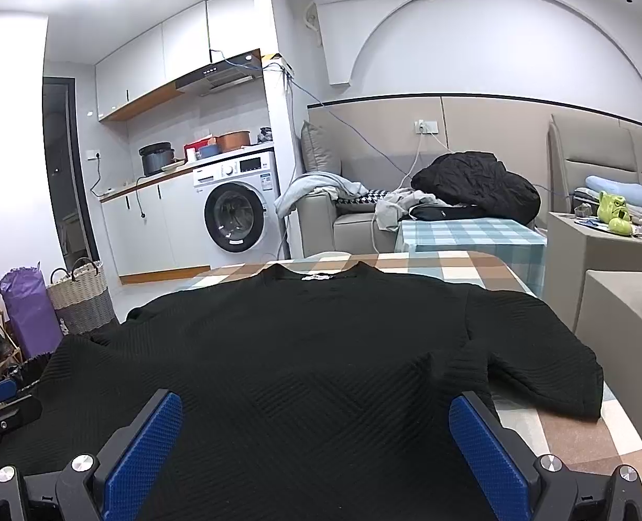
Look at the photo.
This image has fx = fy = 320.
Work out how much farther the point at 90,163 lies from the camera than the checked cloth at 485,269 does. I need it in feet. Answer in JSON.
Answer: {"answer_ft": 6.5}
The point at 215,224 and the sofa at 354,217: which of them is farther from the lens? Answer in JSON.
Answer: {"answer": "point at 215,224"}
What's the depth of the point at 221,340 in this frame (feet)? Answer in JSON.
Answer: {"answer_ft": 1.3}
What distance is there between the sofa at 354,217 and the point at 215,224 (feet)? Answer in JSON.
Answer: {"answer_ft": 3.7}
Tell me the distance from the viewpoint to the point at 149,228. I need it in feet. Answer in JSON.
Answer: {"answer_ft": 9.0}
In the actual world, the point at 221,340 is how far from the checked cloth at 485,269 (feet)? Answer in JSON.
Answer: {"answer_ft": 1.6}
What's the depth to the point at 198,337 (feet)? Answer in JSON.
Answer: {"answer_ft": 1.3}
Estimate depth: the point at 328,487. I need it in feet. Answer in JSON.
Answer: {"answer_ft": 0.6}
